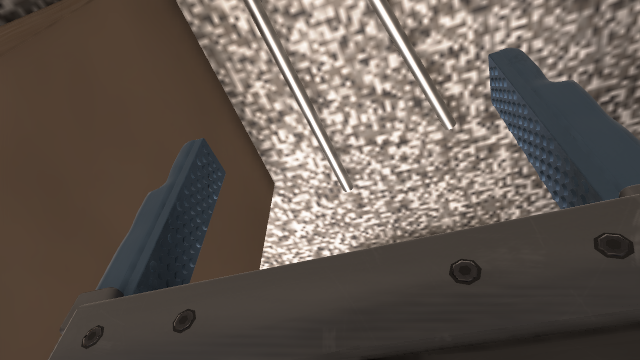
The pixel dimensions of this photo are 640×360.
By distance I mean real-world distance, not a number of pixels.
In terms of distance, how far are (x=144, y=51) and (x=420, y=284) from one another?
1.100 feet

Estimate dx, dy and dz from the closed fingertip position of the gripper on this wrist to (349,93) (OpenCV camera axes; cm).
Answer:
(2.7, -8.0, 31.2)

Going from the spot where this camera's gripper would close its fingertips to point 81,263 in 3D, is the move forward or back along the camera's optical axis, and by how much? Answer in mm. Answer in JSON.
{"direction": "forward", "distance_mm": 67}

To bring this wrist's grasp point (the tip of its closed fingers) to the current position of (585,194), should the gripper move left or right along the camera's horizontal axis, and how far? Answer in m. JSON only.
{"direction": "right", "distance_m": 0.049}

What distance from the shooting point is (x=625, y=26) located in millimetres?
406

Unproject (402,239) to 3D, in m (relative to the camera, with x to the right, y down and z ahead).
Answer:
(0.134, 0.096, 0.629)

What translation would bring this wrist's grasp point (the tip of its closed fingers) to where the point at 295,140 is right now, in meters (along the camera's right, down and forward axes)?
(-0.041, -0.028, 0.358)

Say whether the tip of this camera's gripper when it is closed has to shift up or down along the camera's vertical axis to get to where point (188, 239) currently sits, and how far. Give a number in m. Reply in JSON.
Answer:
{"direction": "down", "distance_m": 0.044}

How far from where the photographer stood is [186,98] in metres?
0.375

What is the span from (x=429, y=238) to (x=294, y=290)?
0.025 metres

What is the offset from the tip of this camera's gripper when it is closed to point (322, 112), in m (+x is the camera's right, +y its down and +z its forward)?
(-0.005, -0.060, 0.330)

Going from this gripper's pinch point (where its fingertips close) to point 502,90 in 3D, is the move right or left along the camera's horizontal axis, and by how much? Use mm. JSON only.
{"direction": "right", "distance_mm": 50}

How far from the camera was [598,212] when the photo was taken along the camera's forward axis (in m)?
0.061

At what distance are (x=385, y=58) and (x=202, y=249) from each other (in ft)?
0.923

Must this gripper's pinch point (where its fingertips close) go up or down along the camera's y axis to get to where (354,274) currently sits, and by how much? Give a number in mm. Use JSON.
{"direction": "down", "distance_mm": 40}

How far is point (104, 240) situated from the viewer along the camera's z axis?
9.43 inches

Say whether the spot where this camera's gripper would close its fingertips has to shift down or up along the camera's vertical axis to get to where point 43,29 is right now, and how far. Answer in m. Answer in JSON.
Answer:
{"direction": "up", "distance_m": 0.067}

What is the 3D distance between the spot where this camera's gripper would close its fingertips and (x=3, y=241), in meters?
0.168

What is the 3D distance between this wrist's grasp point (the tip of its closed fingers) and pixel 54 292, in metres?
0.174

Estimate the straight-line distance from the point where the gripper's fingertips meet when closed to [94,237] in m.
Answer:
0.174
